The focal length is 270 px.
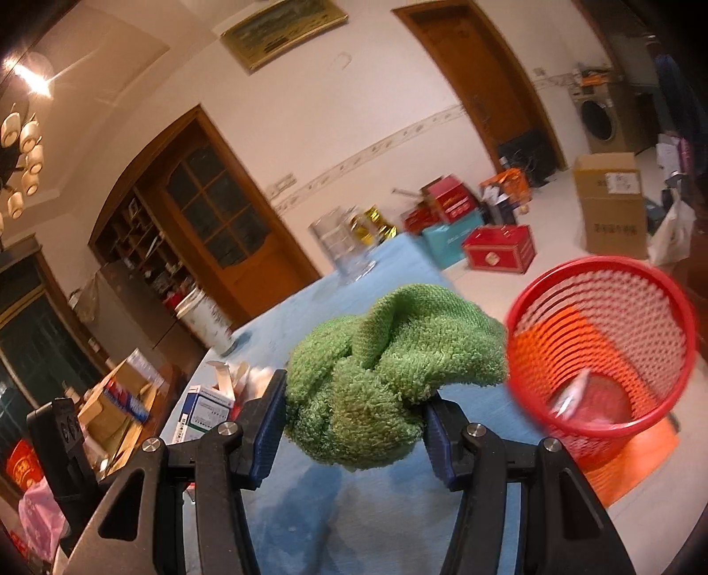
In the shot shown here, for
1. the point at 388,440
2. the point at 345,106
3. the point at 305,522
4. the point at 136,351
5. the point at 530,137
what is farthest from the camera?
the point at 530,137

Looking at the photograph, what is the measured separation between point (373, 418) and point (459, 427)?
31 millimetres

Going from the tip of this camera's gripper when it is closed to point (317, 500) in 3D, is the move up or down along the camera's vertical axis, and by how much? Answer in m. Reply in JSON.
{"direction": "down", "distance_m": 0.144}

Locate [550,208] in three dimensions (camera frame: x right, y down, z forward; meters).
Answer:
(1.587, -0.770, 1.612)

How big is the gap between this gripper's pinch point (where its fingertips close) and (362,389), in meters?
0.035

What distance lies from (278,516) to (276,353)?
334 millimetres

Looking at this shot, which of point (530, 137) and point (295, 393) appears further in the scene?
point (530, 137)

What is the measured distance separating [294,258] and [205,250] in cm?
99.6

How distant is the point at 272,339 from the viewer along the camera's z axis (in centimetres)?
57.9

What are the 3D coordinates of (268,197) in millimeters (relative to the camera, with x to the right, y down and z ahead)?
(-660, -885, 2024)

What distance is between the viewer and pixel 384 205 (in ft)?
6.929

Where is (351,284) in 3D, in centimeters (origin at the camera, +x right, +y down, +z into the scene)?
(0.5, -4.7, 58.0)

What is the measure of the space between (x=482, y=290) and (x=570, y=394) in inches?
52.31

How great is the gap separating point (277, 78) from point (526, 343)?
7.913 feet

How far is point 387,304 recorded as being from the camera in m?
0.098

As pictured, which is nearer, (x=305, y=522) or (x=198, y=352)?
(x=305, y=522)

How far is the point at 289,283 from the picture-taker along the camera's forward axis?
2647 mm

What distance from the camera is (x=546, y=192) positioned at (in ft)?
5.987

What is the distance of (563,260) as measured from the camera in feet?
3.811

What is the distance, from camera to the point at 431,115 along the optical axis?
1766mm

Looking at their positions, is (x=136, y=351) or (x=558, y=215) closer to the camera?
(x=136, y=351)

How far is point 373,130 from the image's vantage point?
182.6cm

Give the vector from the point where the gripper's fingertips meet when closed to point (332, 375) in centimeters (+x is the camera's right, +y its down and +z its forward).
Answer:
(-0.8, -0.9, -2.6)

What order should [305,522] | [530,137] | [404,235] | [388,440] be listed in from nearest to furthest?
[388,440] < [305,522] < [404,235] < [530,137]

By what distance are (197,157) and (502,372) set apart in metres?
2.856

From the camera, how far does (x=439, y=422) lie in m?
0.081

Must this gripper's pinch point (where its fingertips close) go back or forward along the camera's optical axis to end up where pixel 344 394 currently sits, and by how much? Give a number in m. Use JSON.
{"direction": "back", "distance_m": 0.033}
